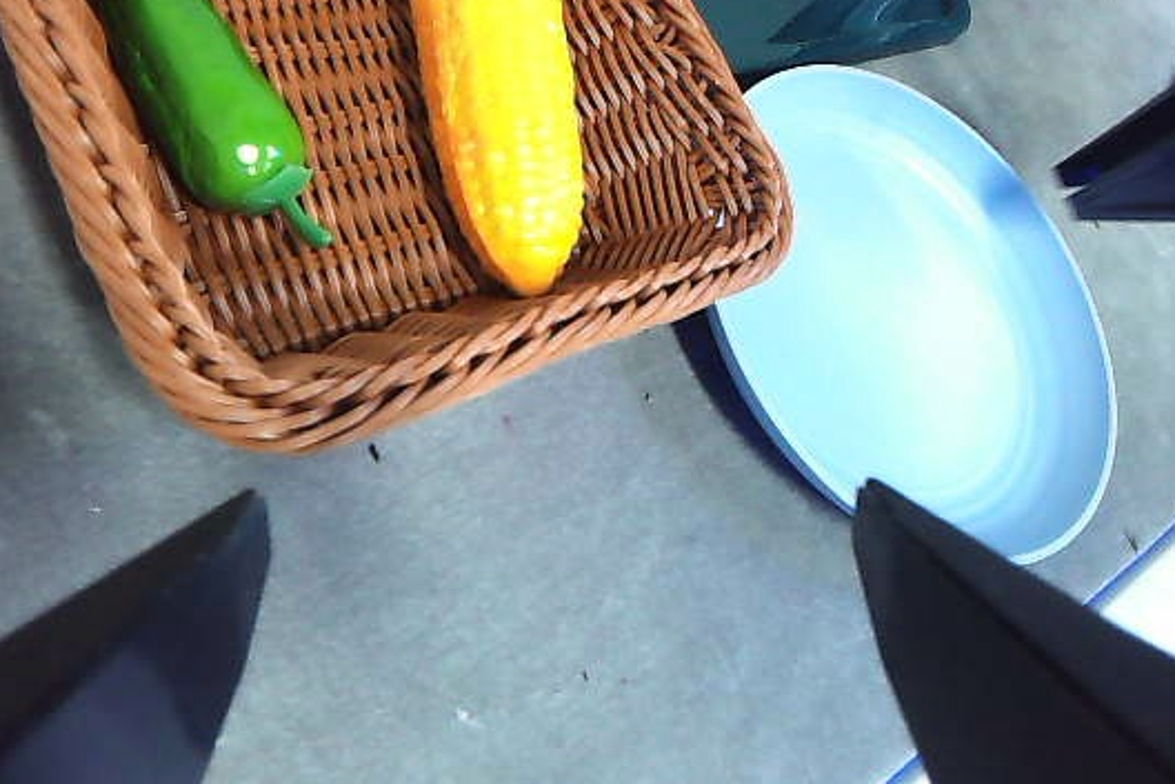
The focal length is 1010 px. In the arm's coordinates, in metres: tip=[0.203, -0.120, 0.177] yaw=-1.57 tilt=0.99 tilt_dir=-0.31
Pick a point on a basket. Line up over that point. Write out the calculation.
Basket: pixel (107, 161)
Where the gripper would land: (297, 714)
Error right in the image ≈ -0.068 m
Error up in the image ≈ 0.095 m
Image right, in the arm's axes = (cos(yaw), sin(yaw)) = (cos(-1.57), sin(-1.57)) = (0.001, -1.000)
Image up, in the arm's axes = (-sin(yaw), cos(yaw)) = (1.000, 0.001)
Move = error right × image right + error up × image up = -0.068 × (0.001, -1.000) + 0.095 × (1.000, 0.001) = (0.095, 0.068) m
Goal = tip + move = (0.203, -0.120) + (0.095, 0.068) = (0.298, -0.052) m
Distance to move = √(0.095² + 0.068²) = 0.117 m
Lined up before moving (within 0.02 m)? 0.117 ≥ 0.02, so no
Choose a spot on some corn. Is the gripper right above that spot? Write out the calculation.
Corn: pixel (498, 69)
Where the gripper would land: (297, 714)
Error right in the image ≈ 0.021 m
Error up in the image ≈ 0.162 m
Image right, in the arm's axes = (cos(yaw), sin(yaw)) = (cos(-1.57), sin(-1.57)) = (0.001, -1.000)
Image up, in the arm's axes = (-sin(yaw), cos(yaw)) = (1.000, 0.001)
Move = error right × image right + error up × image up = 0.021 × (0.001, -1.000) + 0.162 × (1.000, 0.001) = (0.162, -0.021) m
Goal = tip + move = (0.203, -0.120) + (0.162, -0.021) = (0.365, -0.141) m
Distance to move = √(0.162² + (-0.021)²) = 0.163 m
Lined up (within 0.02 m)? 0.163 ≥ 0.02, so no
